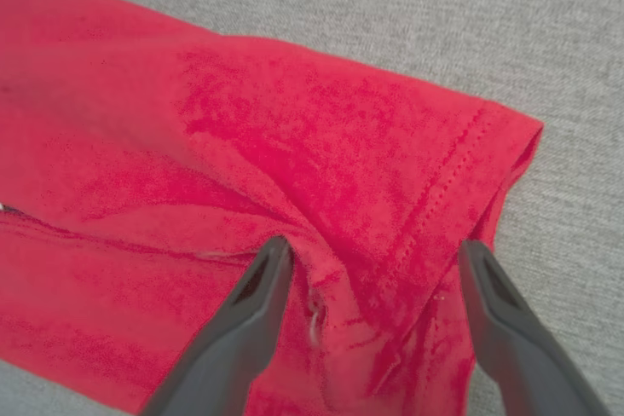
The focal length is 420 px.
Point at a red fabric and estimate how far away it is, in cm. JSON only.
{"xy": [176, 141], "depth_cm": 13.7}
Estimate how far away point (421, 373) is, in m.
0.124
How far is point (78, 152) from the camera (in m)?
0.152
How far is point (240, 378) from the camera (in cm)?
7.3
